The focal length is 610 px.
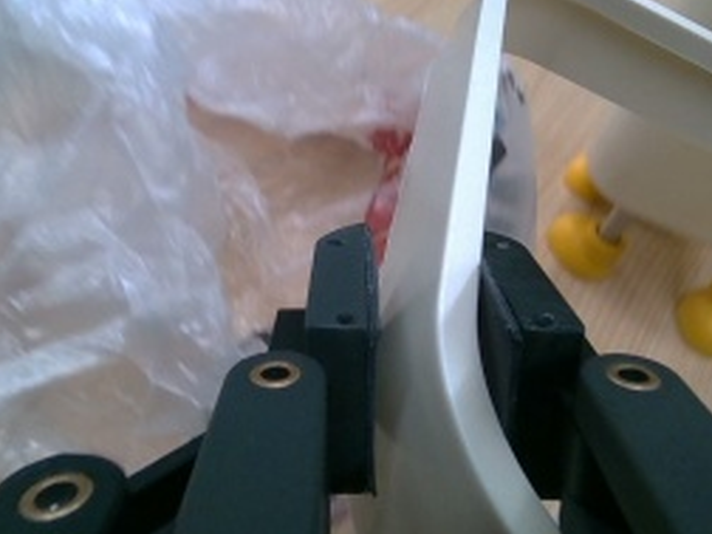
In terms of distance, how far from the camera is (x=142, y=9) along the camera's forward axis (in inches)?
9.96

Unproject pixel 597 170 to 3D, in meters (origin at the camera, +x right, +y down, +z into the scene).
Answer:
(0.125, -0.050, 0.315)

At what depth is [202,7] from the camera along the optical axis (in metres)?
0.274

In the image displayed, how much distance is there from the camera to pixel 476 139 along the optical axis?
0.358 feet

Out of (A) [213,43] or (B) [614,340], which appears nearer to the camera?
(A) [213,43]

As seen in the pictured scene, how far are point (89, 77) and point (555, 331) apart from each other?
205mm

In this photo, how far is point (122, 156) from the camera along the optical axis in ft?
0.736

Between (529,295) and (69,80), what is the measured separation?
203 millimetres

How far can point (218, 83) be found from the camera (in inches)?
11.31

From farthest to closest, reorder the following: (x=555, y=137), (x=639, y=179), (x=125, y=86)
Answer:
(x=555, y=137), (x=639, y=179), (x=125, y=86)

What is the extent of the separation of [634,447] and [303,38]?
276mm

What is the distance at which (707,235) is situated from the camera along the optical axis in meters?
0.302

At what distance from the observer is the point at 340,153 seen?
15.10 inches

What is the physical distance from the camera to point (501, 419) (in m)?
0.079

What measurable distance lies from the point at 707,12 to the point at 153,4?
23.1 centimetres

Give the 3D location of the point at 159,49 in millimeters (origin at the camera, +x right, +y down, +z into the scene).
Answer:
(-81, -90, 248)

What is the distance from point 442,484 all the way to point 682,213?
0.274 meters

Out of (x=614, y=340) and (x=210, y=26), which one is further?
(x=614, y=340)

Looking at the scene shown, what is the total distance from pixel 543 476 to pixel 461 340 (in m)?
0.020

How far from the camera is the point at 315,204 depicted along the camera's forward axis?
369 millimetres

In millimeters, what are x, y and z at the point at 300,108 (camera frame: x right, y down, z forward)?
(-28, -81, 310)

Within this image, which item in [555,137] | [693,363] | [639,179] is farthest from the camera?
[555,137]

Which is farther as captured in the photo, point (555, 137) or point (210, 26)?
point (555, 137)
